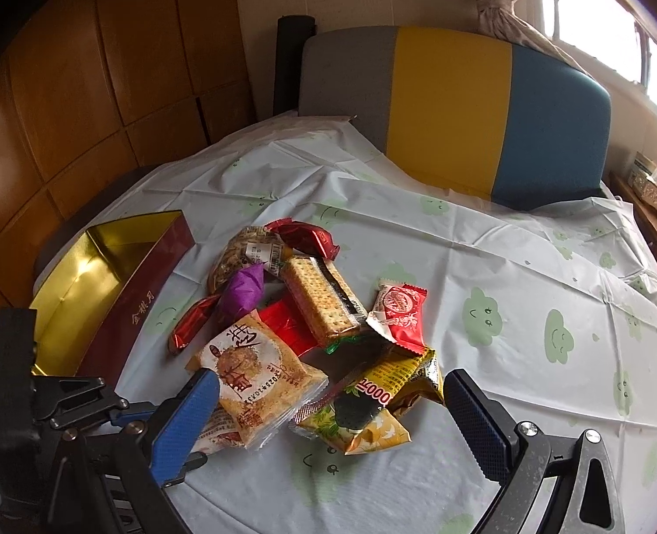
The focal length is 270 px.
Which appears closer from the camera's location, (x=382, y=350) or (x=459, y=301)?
(x=382, y=350)

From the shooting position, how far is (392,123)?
77.3 cm

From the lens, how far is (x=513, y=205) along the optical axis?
27.05 inches

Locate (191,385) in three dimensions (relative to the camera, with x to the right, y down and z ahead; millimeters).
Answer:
(-52, 44, 86)

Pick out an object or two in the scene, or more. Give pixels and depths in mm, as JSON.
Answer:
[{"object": "pastry pack", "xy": [250, 379], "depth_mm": 158}, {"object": "yellow packet", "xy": [368, 406], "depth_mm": 147}, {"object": "red-white sachet", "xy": [401, 314], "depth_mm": 198}]

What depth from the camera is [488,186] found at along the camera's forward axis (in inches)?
27.97

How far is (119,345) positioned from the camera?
19.6cm

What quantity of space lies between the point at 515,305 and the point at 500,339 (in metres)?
0.050

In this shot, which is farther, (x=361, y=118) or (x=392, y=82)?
(x=361, y=118)

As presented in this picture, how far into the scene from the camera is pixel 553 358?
0.589 ft

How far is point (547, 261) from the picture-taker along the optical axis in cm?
26.5

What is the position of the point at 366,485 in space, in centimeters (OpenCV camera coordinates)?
(2.5, 14.3, 13.3)

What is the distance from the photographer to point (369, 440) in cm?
13.3

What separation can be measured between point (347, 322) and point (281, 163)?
38.9cm

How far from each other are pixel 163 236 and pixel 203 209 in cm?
14.2

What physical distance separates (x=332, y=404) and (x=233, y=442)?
73 mm

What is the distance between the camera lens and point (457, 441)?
0.148 m

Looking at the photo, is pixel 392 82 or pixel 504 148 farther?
pixel 392 82
